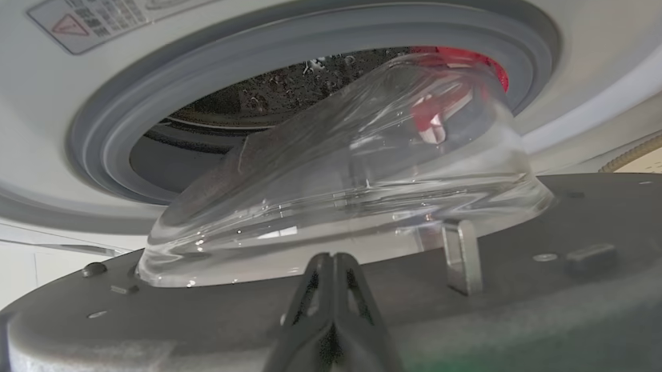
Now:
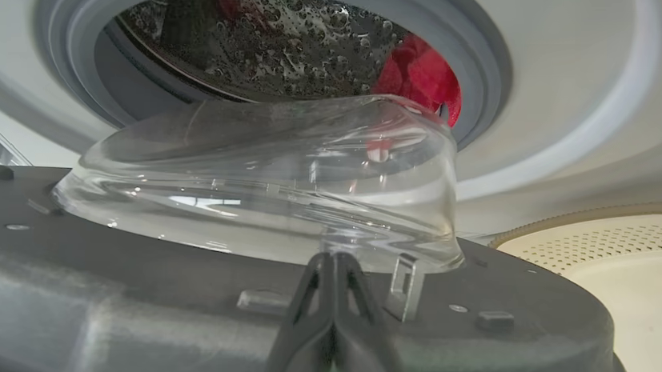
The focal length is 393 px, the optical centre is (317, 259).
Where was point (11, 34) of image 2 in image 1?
[53, 173]
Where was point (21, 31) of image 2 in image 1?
[60, 168]
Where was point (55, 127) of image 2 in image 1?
[120, 220]
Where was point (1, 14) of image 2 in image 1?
[39, 163]
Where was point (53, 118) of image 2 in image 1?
[115, 215]
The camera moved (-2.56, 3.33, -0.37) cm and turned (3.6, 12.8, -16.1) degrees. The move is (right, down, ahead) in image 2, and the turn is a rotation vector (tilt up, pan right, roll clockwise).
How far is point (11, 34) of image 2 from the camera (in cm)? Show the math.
In image 1: (53, 173)
Lens distortion: too large to triangulate
Depth by eye ~ 20.7 cm
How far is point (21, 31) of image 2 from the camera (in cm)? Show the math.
In image 1: (60, 168)
Lens distortion: too large to triangulate
Depth by eye ~ 20.6 cm
